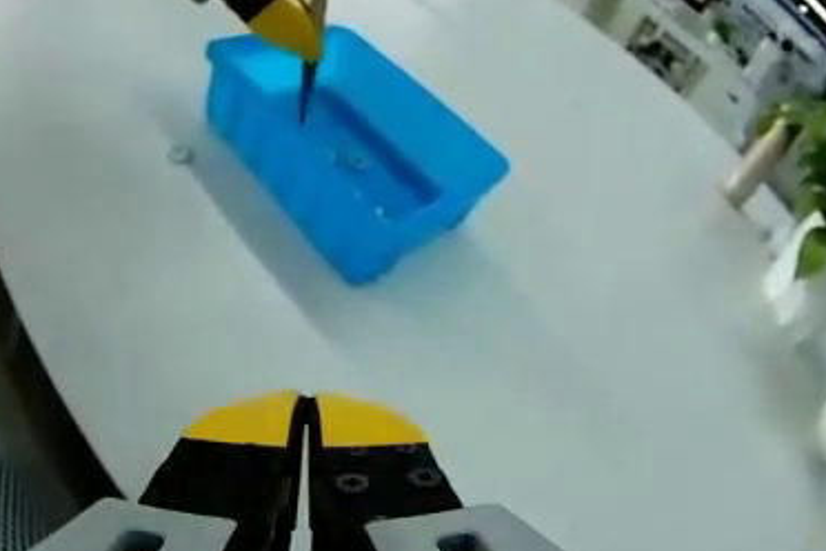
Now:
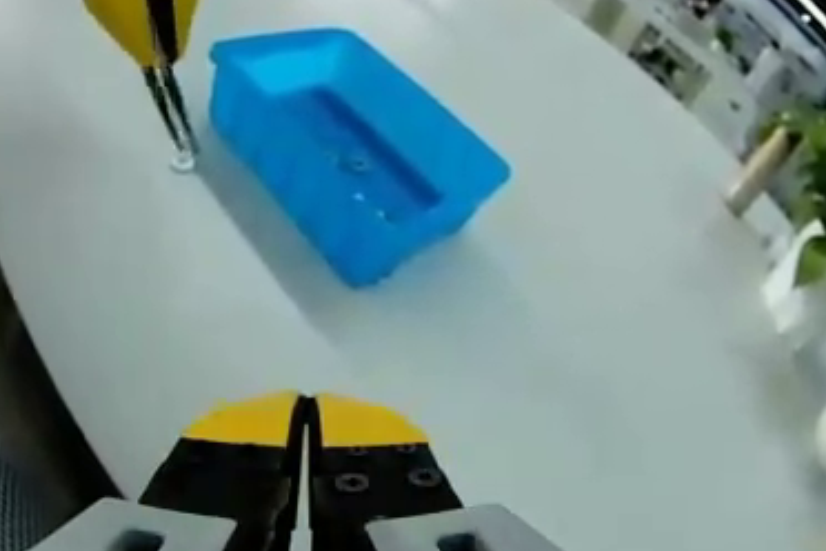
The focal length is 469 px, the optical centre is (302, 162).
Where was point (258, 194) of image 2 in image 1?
[258, 193]
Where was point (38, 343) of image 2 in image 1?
[40, 347]
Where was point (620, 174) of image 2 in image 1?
[620, 168]
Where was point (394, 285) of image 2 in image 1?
[392, 282]
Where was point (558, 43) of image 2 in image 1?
[556, 37]
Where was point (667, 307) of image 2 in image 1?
[669, 301]
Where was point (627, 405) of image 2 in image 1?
[630, 399]
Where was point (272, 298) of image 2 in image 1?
[273, 298]
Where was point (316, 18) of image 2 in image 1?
hidden
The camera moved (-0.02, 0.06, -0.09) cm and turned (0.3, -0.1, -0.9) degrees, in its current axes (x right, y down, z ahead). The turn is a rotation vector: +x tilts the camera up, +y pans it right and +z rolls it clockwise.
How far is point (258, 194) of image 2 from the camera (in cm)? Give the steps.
In image 1: (258, 193)
Lens distortion: small
Without the rotation = (258, 193) rotated by (-0.3, 0.1, 0.9) degrees = (258, 195)
Shift in y = 195 - 194 = 1 px, too small to triangulate
Depth ≈ 27.7 cm
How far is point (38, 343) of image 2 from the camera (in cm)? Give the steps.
In image 1: (40, 347)
Lens distortion: too large to triangulate
Depth ≈ 17.2 cm
